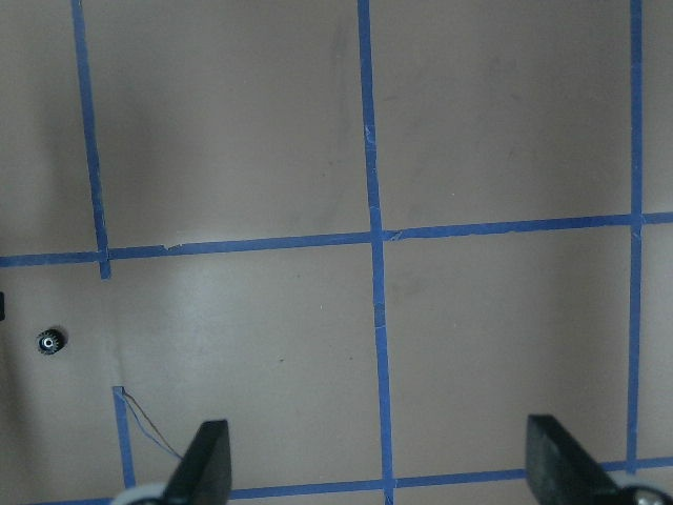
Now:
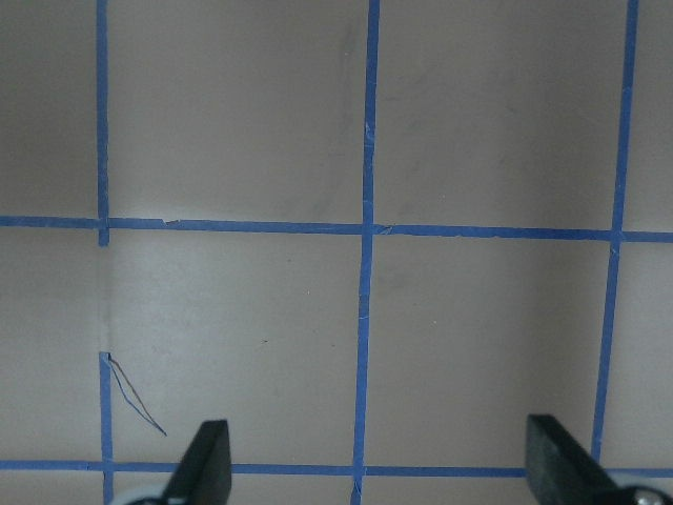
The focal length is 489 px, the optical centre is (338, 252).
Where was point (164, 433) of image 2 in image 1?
hidden
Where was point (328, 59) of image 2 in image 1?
[320, 63]
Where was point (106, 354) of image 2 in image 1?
[120, 388]
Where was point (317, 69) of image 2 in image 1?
[309, 75]
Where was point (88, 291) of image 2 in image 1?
[95, 326]
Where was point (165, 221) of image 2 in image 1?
[167, 247]
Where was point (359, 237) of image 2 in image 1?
[368, 245]
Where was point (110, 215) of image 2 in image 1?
[110, 246]
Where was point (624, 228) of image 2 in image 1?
[644, 211]
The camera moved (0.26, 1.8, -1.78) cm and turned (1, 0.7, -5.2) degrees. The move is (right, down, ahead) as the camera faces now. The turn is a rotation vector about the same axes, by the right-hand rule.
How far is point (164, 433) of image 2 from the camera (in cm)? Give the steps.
Match in image 1: hidden, so can't triangulate
Depth ≈ 47.9 cm
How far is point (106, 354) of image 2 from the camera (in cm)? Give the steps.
Match in image 1: (120, 388)
Lens distortion: small
With the camera's turn undone = (120, 388) rotated by (-1, -0.7, 5.2) degrees = (100, 377)
Parallax in y = 377 - 354 = 23 px
Pixels from centre = 377 - 252 = 125 px
Depth = (focal length * move down - pixels from centre * move ahead) / parallax = (489 * 1.8 - 125 * (-1.78)) / 23 = (880.2 - (-222.5)) / 23 = 1102.7 / 23 = 47.9 cm
